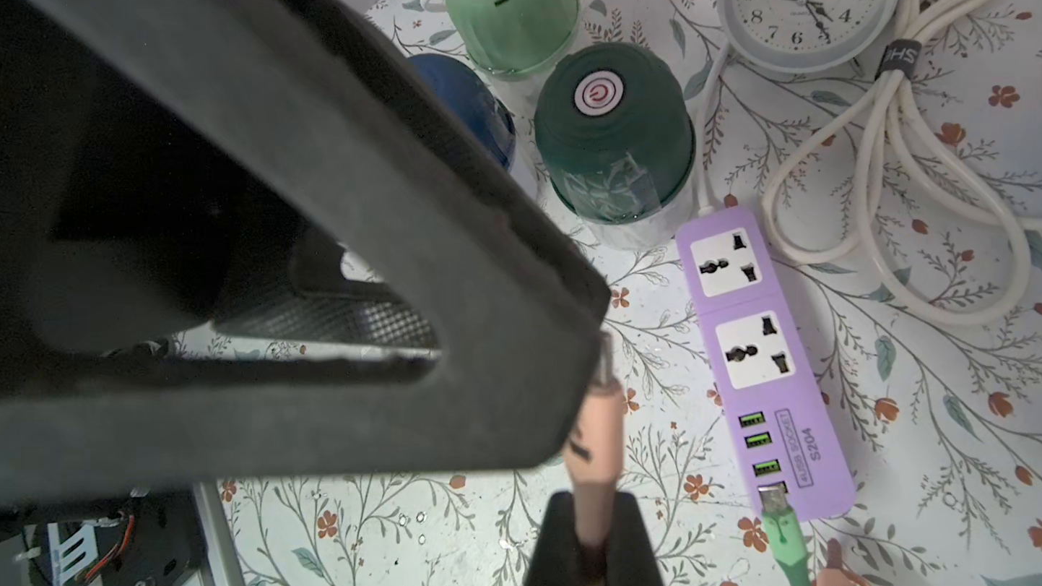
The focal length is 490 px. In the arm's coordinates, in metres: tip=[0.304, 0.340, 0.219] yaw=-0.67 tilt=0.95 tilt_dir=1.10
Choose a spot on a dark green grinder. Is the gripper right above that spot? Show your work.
Dark green grinder: pixel (610, 137)
Going straight down, the gripper lands at: (692, 511)
Gap right in the image ≈ -0.017 m
Gap up in the image ≈ 0.155 m
Image right, in the arm's axes = (cos(yaw), sin(yaw)) = (cos(-0.67), sin(-0.67)) = (0.784, -0.621)
Image up, in the arm's axes = (-sin(yaw), cos(yaw)) = (0.621, 0.784)
Move = gap right × image right + gap up × image up = -0.017 × (0.784, -0.621) + 0.155 × (0.621, 0.784) = (0.083, 0.132) m
Target = tip + move = (0.304, 0.340) + (0.083, 0.132) = (0.387, 0.472) m
Distance to move = √(0.083² + 0.132²) = 0.156 m
Lined up (within 0.02 m)? 0.156 ≥ 0.02, so no
